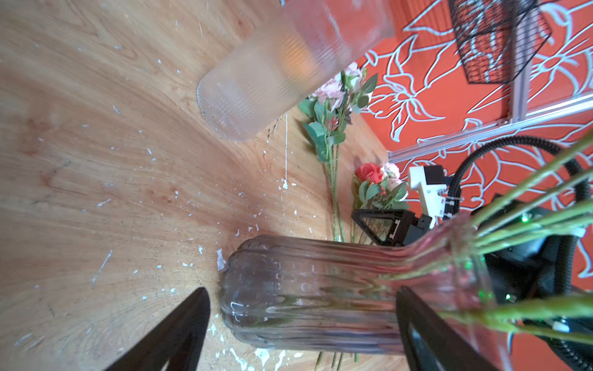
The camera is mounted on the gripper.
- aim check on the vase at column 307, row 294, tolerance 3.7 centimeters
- nope
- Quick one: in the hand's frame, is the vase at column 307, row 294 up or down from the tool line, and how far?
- down by 5.6 centimeters
